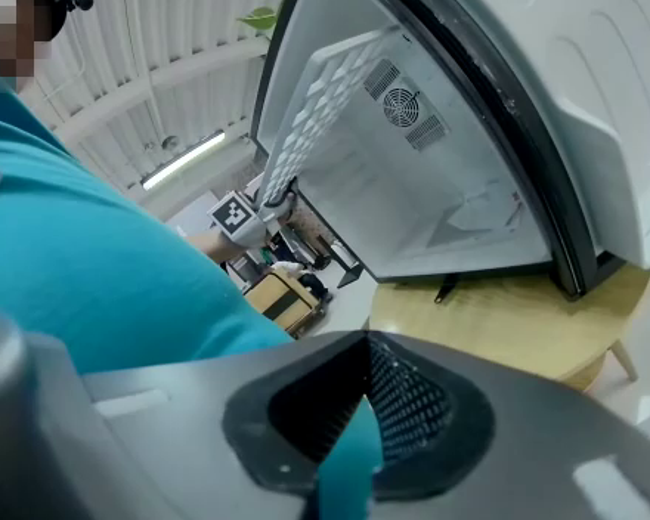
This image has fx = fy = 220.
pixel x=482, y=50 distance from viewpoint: 7.8 cm
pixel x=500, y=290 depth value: 25.5 cm
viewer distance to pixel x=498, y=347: 21.2 cm
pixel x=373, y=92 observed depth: 36.1 cm
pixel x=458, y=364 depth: 6.9 cm
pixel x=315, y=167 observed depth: 47.5 cm
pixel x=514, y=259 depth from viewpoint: 21.8 cm
